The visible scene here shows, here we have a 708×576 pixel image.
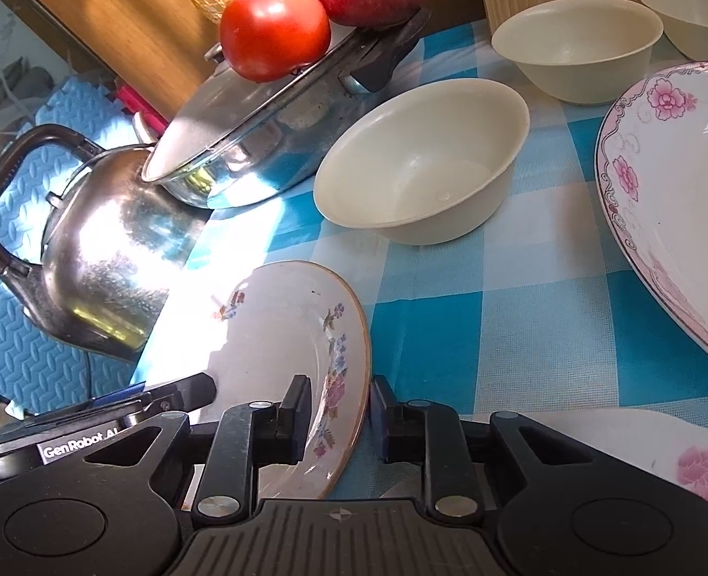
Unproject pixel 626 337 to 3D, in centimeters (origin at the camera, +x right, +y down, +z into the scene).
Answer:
(10.3, 1.8, 12.7)

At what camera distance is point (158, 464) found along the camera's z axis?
0.211ft

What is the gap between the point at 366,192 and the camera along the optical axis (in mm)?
222

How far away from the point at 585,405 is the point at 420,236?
4.14 inches

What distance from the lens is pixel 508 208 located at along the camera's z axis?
193 mm

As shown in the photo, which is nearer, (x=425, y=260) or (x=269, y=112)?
(x=425, y=260)

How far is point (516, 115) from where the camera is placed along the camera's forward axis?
0.17 m

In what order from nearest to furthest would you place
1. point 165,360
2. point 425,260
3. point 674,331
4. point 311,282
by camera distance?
point 674,331 → point 311,282 → point 425,260 → point 165,360

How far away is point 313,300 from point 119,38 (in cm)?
55.5

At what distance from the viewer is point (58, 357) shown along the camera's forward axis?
1.639ft

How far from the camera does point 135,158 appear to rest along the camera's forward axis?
1.228 ft

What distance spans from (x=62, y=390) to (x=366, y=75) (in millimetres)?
607

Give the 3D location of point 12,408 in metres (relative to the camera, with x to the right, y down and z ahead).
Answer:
(-0.502, 0.177, 0.415)

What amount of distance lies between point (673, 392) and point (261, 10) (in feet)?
0.89

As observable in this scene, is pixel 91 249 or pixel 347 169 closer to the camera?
pixel 347 169

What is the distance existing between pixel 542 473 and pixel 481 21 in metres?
0.43

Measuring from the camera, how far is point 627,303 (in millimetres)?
133

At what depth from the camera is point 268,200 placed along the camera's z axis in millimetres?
335

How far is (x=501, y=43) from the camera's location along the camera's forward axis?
0.21 m

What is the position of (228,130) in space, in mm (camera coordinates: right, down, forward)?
(-82, -104, 243)

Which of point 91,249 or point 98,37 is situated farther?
point 98,37

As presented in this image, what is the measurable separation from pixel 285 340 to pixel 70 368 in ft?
1.78

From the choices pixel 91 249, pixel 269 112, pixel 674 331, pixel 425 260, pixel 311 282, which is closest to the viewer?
pixel 674 331
